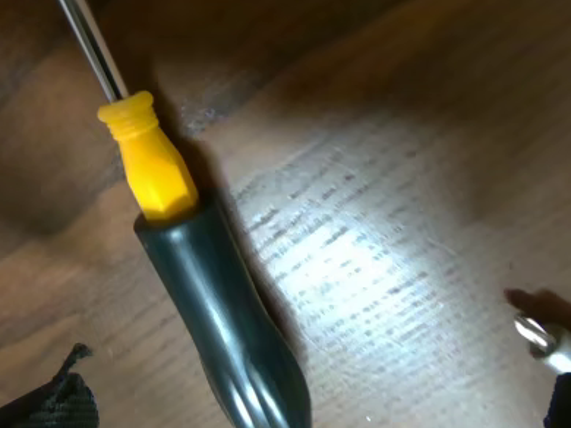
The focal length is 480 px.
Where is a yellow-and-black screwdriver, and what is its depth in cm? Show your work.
Position in the image: (183, 232)
Edges: (136, 232), (207, 197)
Apparent span = sqrt((207 - 136)**2 + (232 - 197)**2) = 79 px
Physical span ~ 1.6 cm
Depth = focal length * physical span / apparent span = 480 * 1.6 / 79 = 9.7 cm
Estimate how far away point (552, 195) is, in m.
0.117
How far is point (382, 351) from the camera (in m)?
0.137
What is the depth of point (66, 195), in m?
0.106
